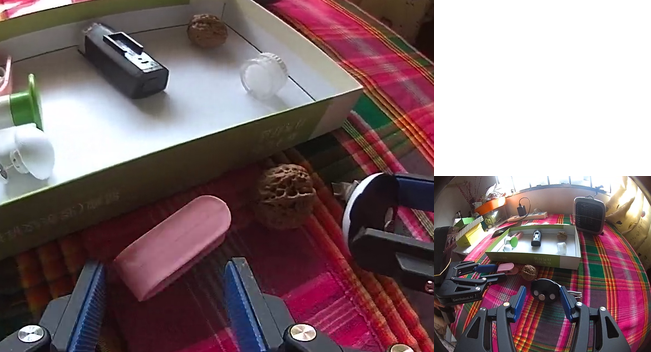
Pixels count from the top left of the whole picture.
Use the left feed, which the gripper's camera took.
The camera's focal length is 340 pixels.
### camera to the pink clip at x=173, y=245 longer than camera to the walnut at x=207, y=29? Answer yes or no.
no

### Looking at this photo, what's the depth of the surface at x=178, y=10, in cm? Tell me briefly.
It's roughly 24.8 cm from the lens.

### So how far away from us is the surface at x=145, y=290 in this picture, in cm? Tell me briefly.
It's roughly 11.2 cm from the lens.

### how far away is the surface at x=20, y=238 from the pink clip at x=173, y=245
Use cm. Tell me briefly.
About 6.0 cm apart.

